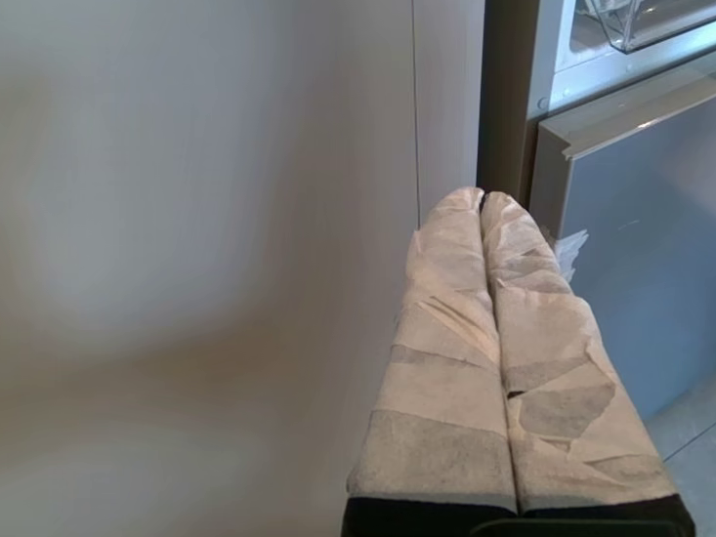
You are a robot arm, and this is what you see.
The direct distance between the surface at <544, 112> and the drawer at <677, 7> works out to 18.6 centimetres.
Checking the surface at <48, 192> against the surface at <210, 308>, the one with less depth is the surface at <48, 192>.
The distance from the camera to the drawer at <677, 7> is 60.1 centimetres.
The estimated distance from the surface at <48, 192> to the surface at <267, 15> is 17.7 centimetres.
Of the surface at <544, 112> and the surface at <267, 15>, the more remote from the camera is the surface at <544, 112>.
Measured in 3D, the distance from the surface at <657, 89> to the surface at <440, 105> is 23.1 centimetres.
The distance of the surface at <229, 326> from the surface at <210, 308> is about 3.3 centimetres.
